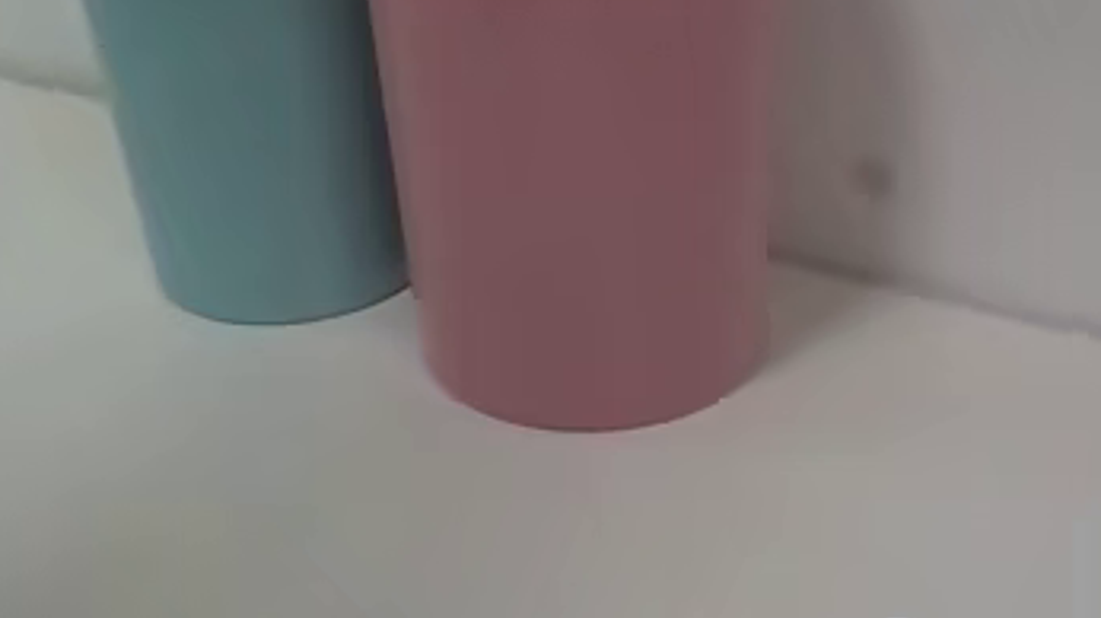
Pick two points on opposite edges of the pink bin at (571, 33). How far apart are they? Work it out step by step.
Actual size ≈ 13.8 cm
Edges: (390, 111), (768, 84)
Size in the image = √((768 - 390)² + (111 - 84)²) = 379 px
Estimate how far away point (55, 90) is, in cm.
88.7
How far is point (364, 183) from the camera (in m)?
0.557
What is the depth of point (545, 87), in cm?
42.0
